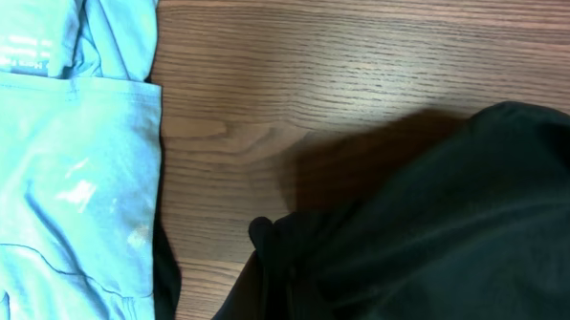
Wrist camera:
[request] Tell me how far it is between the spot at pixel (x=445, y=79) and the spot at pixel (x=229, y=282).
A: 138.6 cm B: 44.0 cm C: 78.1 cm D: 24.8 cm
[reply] D
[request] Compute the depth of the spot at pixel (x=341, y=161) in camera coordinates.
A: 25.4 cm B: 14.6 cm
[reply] A
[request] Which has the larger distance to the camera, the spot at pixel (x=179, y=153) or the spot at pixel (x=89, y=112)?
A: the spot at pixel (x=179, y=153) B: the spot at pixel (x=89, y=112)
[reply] A
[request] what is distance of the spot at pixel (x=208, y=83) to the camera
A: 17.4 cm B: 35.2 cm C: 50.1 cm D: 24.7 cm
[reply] D
